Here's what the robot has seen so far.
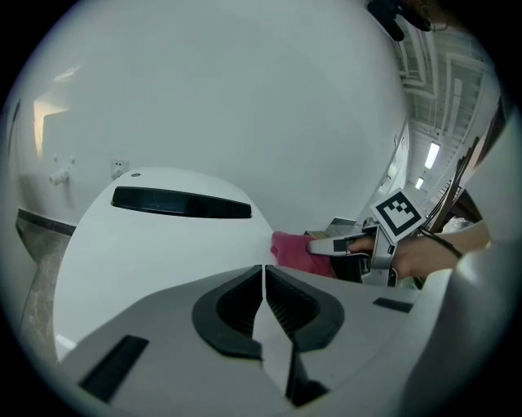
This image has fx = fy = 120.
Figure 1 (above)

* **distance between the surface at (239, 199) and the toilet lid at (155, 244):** 21 centimeters.
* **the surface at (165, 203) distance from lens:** 19 centimeters.
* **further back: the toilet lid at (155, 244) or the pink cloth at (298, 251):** The pink cloth.
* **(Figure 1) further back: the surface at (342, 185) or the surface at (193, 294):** The surface at (342, 185).
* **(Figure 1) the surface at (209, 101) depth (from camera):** 34 centimeters.
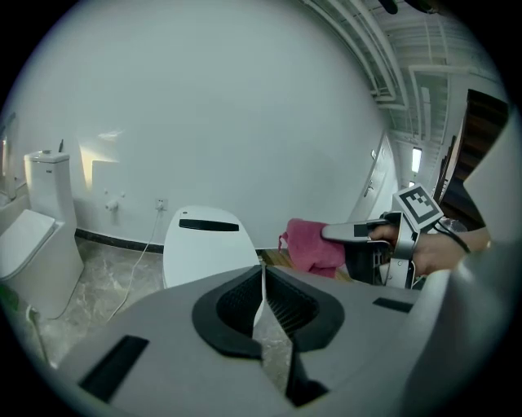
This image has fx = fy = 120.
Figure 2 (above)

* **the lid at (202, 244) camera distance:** 47 centimeters.
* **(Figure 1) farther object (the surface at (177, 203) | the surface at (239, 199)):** The surface at (239, 199).
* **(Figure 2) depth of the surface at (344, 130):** 104 centimeters.
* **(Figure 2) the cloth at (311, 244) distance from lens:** 20 centimeters.
